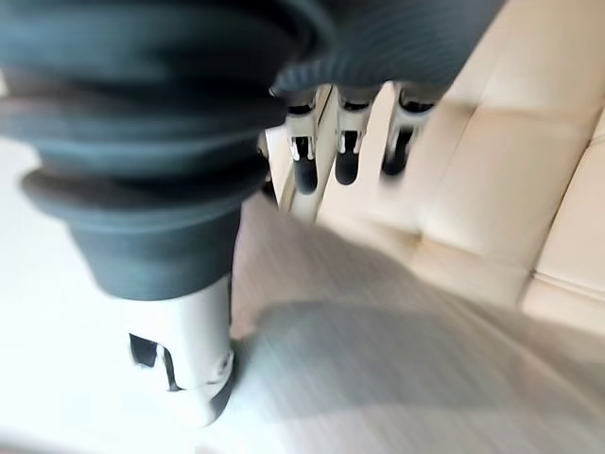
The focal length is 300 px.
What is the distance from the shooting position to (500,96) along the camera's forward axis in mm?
441

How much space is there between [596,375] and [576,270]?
33.4 cm

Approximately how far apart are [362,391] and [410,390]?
0.02 metres

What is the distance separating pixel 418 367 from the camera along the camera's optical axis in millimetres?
111

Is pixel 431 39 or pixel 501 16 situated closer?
pixel 431 39

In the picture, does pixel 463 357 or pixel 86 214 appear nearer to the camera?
pixel 86 214

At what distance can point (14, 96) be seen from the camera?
0.155ft

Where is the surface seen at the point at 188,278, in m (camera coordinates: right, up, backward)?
(-0.023, -0.008, -0.067)

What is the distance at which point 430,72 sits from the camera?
8.6 centimetres

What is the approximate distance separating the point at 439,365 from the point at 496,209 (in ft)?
1.42

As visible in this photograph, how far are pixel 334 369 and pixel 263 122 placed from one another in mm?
99

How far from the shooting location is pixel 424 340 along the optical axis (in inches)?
4.21

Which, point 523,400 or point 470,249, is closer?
point 523,400

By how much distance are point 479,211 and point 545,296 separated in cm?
14.2

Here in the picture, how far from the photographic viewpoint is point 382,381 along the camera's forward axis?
0.395 feet

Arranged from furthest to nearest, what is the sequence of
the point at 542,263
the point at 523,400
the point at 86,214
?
the point at 542,263
the point at 523,400
the point at 86,214

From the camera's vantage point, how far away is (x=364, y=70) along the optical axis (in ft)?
0.26

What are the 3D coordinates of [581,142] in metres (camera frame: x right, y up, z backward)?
(0.400, 0.136, -0.402)

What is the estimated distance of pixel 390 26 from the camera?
0.07 meters

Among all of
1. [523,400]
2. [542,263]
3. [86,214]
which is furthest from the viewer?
[542,263]

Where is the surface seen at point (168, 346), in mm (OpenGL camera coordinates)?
(-31, -28, -79)

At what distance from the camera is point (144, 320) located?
0.238 feet

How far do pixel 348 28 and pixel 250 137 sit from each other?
3.0 cm
